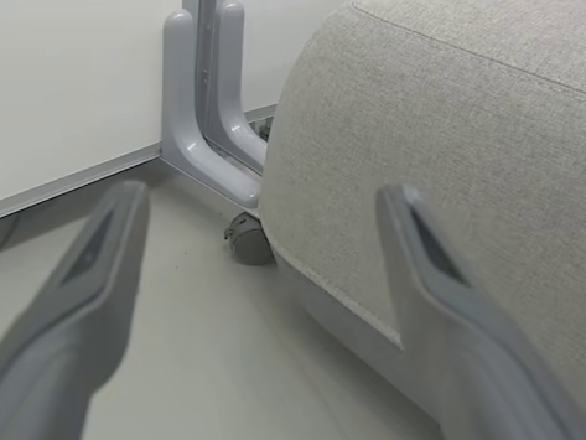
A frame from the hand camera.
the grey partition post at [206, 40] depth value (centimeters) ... 70.8
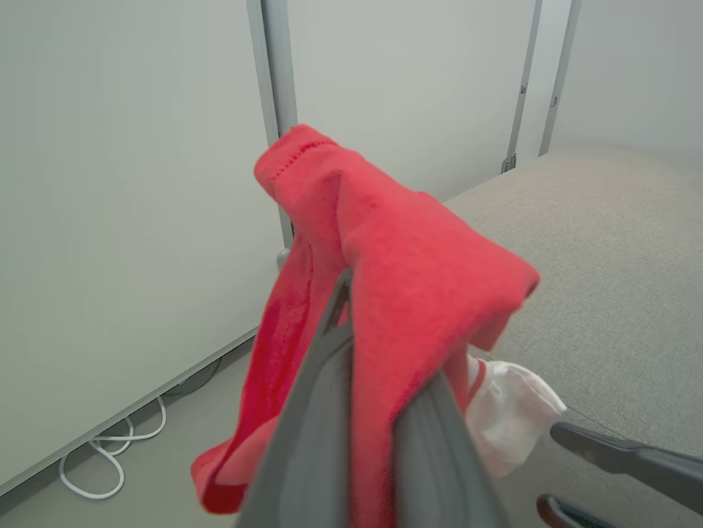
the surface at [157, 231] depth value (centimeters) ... 61.7
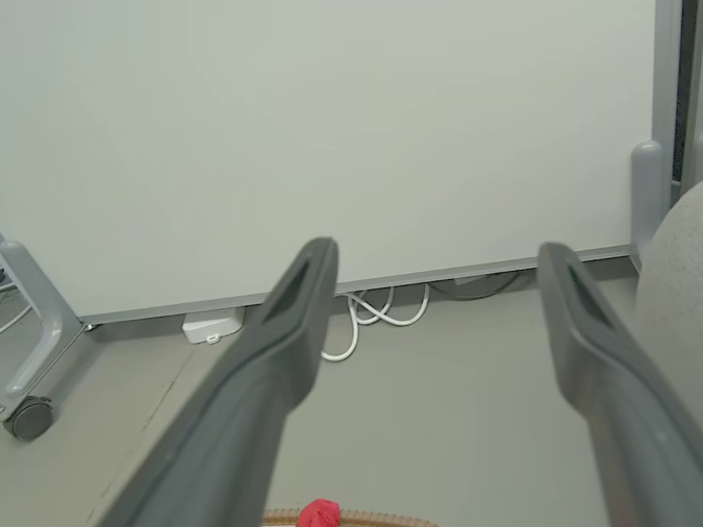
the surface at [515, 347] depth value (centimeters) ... 71.2
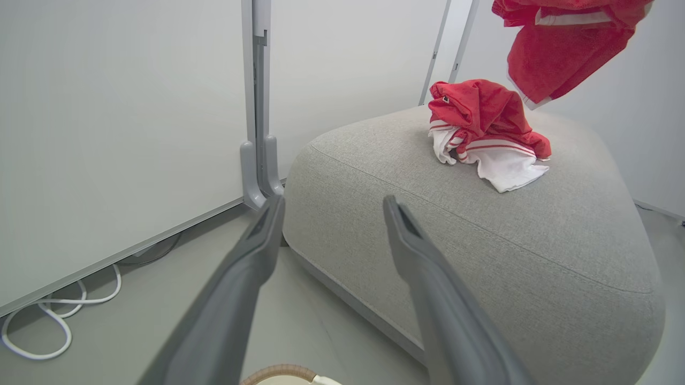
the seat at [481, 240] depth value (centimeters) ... 30.8
